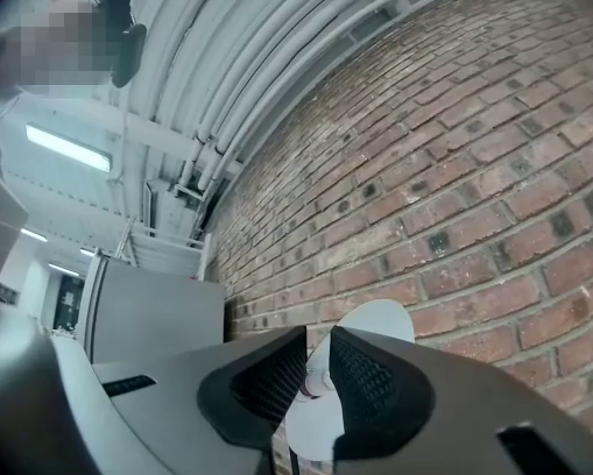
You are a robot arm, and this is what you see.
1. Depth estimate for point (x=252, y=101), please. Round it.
About 91 cm.
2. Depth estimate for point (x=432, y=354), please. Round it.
About 6 cm.
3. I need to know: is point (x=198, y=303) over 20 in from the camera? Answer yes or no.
Yes.
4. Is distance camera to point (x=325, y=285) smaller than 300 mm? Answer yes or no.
No.
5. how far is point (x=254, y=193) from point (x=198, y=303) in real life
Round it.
About 63 cm.
